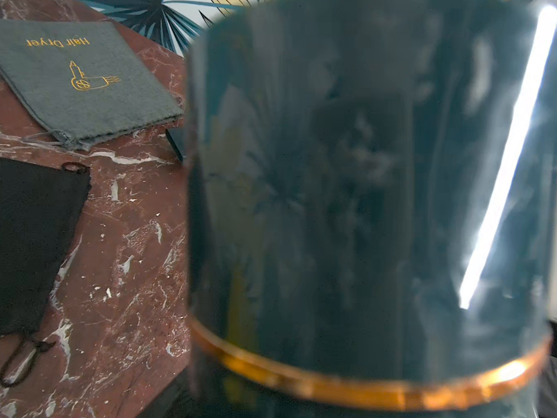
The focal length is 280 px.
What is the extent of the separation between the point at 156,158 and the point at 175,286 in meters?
0.215

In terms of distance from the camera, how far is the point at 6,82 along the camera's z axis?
1.576 ft

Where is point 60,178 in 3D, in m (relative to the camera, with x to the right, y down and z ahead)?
(-0.292, -0.039, 0.426)

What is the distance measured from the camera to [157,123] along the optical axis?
54.5 cm

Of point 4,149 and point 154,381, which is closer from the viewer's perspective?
point 154,381

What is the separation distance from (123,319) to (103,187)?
0.621ft

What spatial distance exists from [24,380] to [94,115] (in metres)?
0.356

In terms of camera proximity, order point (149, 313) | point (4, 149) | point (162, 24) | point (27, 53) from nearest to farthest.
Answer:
1. point (149, 313)
2. point (4, 149)
3. point (27, 53)
4. point (162, 24)

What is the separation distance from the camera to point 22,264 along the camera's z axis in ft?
1.206

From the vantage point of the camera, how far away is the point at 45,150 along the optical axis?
1.483 ft

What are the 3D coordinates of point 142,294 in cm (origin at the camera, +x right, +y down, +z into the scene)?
(-18.1, 10.9, 40.5)

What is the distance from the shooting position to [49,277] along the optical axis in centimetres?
36.9

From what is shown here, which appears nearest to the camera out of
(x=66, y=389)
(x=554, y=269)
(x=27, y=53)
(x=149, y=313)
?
(x=554, y=269)

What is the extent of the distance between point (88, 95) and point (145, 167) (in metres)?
0.152

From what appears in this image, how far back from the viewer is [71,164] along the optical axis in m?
0.453

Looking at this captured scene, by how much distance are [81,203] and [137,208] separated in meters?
0.065

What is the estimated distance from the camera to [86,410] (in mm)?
331

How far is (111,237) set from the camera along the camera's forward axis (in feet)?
1.399

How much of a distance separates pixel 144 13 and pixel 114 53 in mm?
161

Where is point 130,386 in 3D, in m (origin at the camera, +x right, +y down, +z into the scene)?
(-0.172, 0.198, 0.354)

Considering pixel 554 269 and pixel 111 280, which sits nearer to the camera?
pixel 554 269

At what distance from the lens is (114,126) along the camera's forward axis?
49.5 centimetres

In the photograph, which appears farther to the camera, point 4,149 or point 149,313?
point 4,149
